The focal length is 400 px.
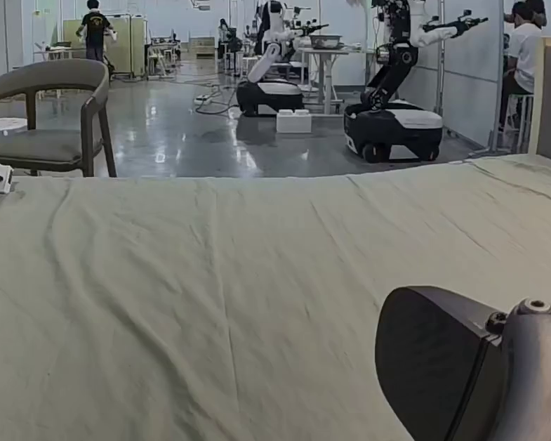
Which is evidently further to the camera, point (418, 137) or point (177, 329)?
point (418, 137)

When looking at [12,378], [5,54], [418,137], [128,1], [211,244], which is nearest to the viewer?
[12,378]

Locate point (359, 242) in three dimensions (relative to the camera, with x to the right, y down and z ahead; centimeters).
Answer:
(15.5, 4.5, 74.4)

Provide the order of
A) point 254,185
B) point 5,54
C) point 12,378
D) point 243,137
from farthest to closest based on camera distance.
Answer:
point 5,54, point 243,137, point 254,185, point 12,378

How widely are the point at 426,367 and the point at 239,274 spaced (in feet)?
1.79

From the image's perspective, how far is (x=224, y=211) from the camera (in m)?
0.85

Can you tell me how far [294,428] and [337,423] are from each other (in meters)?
0.04

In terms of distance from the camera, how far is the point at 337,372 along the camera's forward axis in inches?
17.94

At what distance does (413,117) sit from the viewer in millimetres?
2653

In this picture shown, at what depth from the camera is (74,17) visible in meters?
6.04

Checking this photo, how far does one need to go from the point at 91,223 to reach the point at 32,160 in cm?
67.5

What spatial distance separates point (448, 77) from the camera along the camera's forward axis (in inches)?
129.24

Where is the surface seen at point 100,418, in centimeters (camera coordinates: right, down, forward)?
(-15.7, 21.2, 35.5)

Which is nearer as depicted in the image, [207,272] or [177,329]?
[177,329]

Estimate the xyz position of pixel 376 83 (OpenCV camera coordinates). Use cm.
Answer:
(76.6, -94.1, 275.2)

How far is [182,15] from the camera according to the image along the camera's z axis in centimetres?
668.1

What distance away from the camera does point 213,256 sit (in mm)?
675

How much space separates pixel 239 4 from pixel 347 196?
705.8 cm

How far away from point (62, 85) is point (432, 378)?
181.6 centimetres

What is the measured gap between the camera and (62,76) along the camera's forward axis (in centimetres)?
148.6

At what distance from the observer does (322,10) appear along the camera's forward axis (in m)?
5.34

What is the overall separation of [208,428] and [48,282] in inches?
13.46
